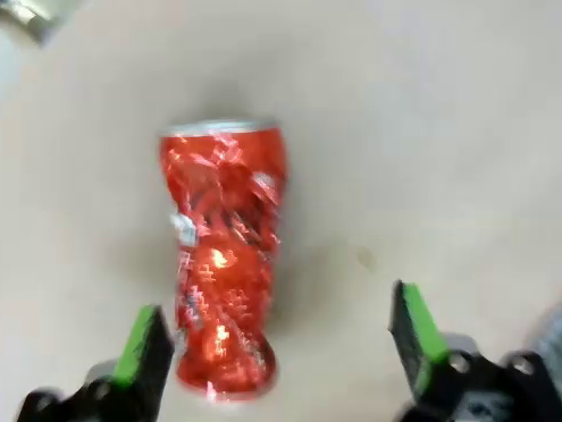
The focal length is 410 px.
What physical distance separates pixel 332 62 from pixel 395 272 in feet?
0.365

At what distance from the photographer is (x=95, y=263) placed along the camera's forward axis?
0.207 m

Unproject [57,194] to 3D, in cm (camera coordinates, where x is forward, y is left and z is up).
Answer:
(19.8, 11.9, 0.8)

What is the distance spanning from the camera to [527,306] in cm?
21.7

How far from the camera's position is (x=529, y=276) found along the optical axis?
21.3 cm

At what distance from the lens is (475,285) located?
21.3 centimetres

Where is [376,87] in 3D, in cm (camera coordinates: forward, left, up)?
(18.9, -4.6, 5.9)

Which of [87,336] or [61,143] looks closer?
[61,143]

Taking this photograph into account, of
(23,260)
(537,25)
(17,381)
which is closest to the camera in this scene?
(537,25)

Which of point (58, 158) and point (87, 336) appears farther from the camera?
point (87, 336)

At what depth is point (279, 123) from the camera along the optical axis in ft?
0.631

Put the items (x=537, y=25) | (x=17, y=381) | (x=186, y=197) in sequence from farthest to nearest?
(x=17, y=381)
(x=537, y=25)
(x=186, y=197)

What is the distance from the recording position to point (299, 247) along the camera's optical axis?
0.206 meters

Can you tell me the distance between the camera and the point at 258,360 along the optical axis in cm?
17.0

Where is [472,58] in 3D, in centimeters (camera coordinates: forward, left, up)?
(18.6, -9.9, 7.7)

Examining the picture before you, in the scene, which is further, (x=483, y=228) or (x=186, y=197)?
(x=483, y=228)

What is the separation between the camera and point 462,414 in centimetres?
9.0

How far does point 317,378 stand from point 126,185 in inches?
5.91

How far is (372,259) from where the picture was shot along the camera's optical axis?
0.208 m

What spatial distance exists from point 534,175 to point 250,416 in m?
0.218

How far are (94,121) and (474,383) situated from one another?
0.196m

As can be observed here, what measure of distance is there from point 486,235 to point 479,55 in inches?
3.78
